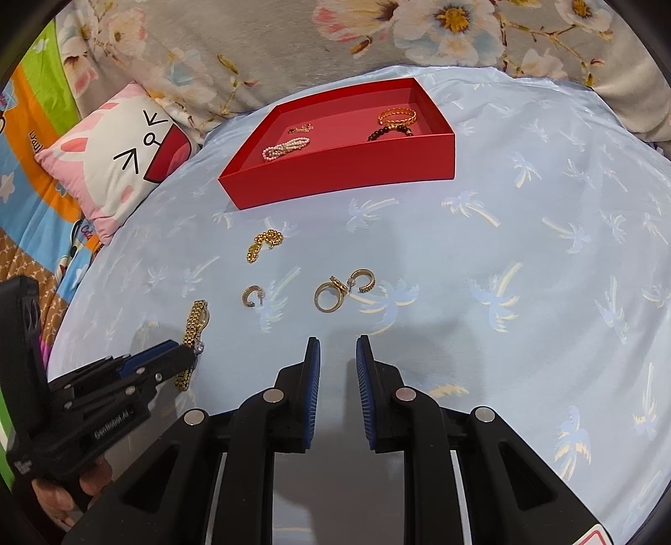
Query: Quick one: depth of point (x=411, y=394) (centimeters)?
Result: 7.7 centimeters
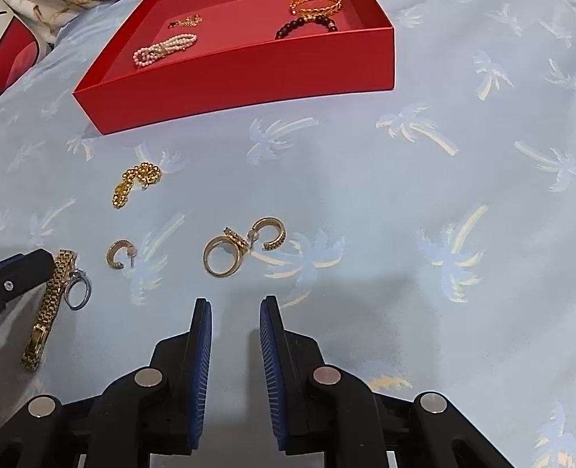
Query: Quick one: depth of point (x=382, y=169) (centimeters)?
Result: 19.0 centimeters
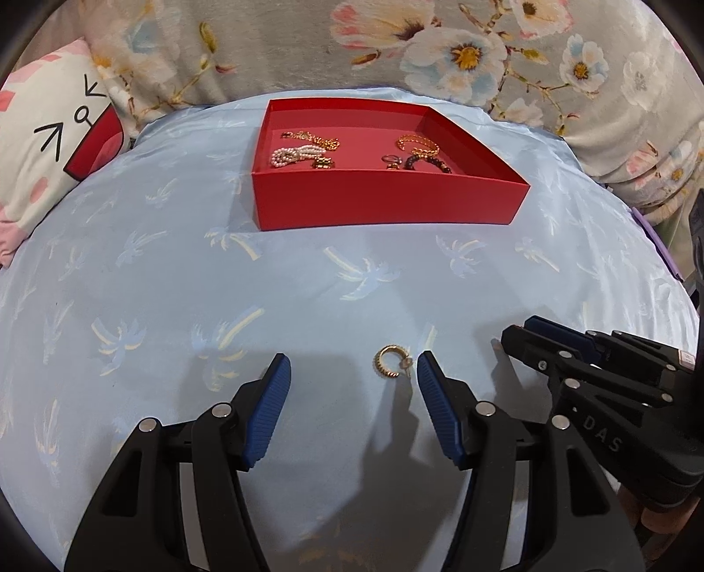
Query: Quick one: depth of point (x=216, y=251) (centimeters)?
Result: 17.4 centimeters
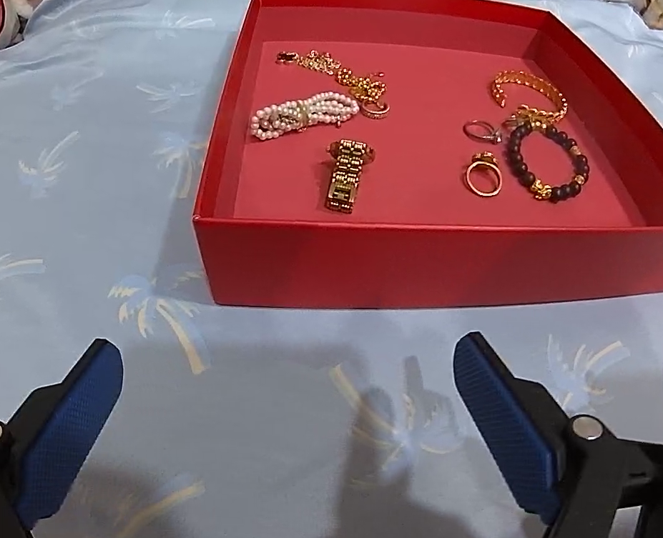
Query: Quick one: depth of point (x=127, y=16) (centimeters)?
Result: 30.1 centimeters
